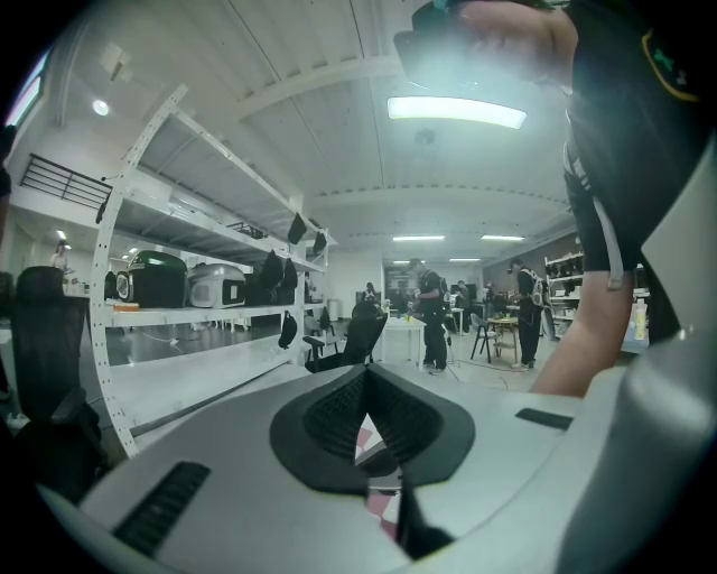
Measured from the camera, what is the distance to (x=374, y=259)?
5036 millimetres

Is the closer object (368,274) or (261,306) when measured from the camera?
(261,306)

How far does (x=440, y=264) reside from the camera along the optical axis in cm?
519.5

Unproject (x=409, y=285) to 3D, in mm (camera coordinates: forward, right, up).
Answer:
(4971, 1473, -8)

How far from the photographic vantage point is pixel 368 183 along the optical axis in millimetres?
2463

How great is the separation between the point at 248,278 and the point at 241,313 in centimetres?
36.4

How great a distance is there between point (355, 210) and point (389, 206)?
0.676 metres

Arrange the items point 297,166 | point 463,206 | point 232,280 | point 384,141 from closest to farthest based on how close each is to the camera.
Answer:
point 232,280, point 384,141, point 297,166, point 463,206

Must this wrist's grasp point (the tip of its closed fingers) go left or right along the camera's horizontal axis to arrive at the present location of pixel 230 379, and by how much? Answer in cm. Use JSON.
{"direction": "left", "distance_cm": 71.3}

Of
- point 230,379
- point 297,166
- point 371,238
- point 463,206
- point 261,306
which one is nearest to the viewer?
point 230,379

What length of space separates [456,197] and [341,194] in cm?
203.7

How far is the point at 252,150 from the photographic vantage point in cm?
133.3

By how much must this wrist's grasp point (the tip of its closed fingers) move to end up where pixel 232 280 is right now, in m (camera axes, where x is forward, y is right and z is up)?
(0.765, -0.776, 0.079)

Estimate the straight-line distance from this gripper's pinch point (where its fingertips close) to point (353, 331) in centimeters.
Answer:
117.5

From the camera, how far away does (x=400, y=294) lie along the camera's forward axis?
502.8 centimetres

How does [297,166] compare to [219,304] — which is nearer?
[219,304]

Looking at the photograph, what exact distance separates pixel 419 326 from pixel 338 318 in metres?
3.485

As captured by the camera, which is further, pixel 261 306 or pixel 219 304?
pixel 261 306

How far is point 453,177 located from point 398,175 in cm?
85.9

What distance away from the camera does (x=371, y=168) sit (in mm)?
2131

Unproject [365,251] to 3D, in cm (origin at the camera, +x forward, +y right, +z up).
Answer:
(509.7, 16.2, 102.2)

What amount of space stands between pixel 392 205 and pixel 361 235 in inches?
60.47

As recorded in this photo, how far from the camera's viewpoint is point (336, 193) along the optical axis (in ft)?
8.951

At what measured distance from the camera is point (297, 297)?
2185 millimetres

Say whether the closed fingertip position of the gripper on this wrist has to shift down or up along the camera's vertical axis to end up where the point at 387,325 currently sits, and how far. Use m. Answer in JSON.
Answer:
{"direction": "down", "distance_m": 0.484}

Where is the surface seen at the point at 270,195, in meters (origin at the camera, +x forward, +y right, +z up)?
(1.073, -0.660, 0.658)

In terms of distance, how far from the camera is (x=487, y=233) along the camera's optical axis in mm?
3973
